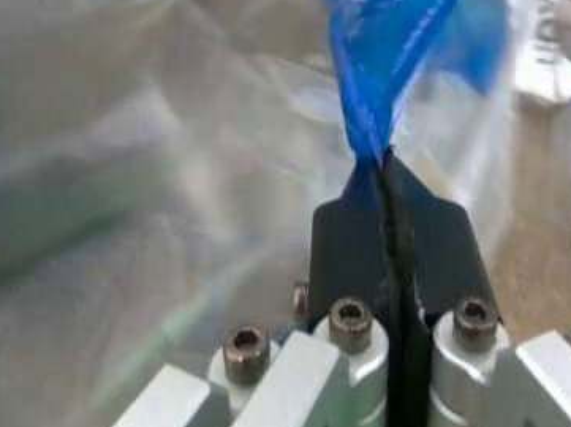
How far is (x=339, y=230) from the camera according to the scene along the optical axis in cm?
11.5

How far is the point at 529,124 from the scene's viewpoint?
622mm

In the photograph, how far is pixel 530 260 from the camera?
21.04 inches

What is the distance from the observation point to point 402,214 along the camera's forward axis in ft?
0.384

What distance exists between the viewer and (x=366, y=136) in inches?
5.05

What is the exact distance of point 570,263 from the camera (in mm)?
528

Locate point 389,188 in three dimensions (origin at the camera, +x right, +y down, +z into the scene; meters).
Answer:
(0.026, -0.005, 0.125)

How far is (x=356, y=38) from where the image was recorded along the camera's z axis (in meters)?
0.128

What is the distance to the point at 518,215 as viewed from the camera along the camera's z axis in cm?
56.5

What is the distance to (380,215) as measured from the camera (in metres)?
0.117
